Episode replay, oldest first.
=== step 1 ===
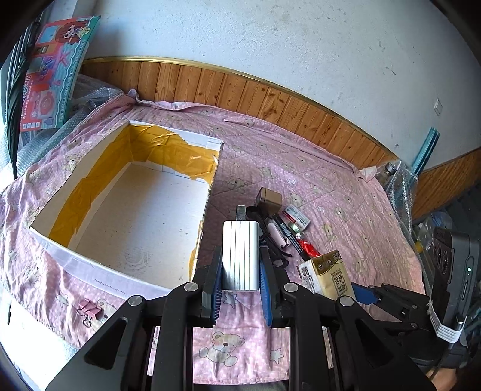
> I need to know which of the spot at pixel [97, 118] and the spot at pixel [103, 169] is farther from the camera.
the spot at pixel [97, 118]
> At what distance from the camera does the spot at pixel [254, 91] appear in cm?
64.5 centimeters
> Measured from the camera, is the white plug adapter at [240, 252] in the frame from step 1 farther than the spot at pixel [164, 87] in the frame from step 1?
no
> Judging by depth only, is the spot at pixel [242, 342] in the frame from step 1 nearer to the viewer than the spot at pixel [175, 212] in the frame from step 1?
yes
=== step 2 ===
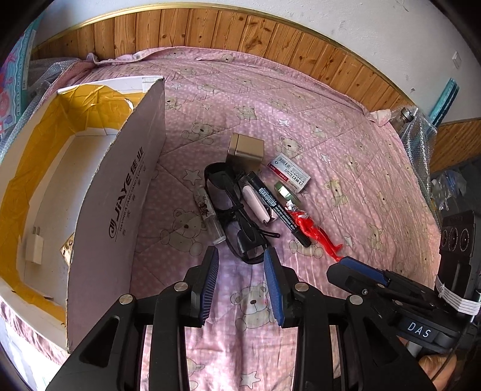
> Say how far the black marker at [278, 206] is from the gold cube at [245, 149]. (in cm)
9.6 centimeters
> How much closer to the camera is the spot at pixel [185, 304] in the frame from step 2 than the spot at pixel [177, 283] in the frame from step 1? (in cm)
19.0 centimeters
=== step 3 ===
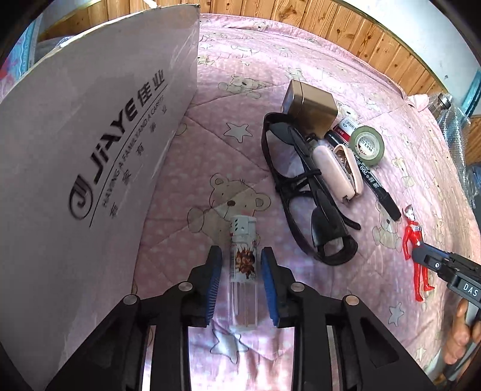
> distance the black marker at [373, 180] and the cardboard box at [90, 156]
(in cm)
24.2 centimeters
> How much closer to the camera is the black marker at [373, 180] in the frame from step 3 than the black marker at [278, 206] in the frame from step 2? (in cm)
6.9 centimeters
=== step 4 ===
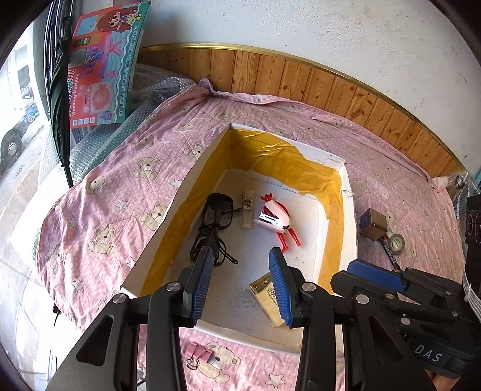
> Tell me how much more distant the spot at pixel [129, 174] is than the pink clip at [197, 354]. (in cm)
16.5 centimeters
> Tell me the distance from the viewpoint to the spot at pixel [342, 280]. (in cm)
11.4 centimeters
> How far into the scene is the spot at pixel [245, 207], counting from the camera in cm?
34.0 centimeters
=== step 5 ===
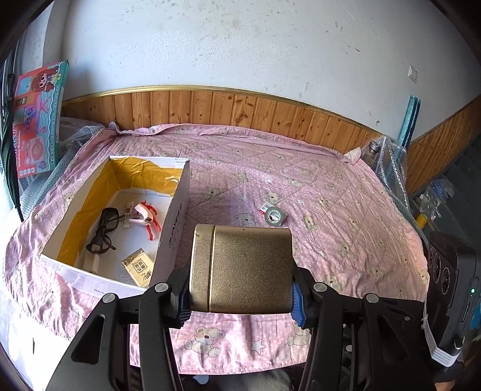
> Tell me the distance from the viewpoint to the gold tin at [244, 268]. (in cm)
8.6 centimeters
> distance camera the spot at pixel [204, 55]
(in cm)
54.8 centimeters
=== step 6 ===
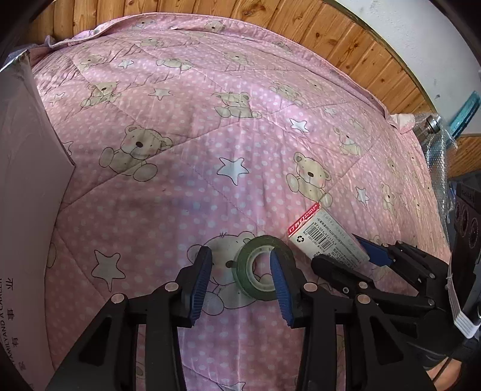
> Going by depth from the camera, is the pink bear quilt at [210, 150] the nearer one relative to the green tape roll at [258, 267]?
no
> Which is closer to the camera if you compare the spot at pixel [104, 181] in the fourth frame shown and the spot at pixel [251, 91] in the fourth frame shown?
the spot at pixel [104, 181] in the fourth frame shown
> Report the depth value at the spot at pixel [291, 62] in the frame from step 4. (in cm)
48.7 centimeters
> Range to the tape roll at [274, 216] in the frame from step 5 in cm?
46.9 centimeters
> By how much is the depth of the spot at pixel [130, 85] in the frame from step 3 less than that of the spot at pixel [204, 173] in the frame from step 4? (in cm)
21.4 centimeters
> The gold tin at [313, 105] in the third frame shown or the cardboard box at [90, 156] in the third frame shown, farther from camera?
the gold tin
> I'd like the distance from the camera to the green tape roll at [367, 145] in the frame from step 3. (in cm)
18.3 centimeters
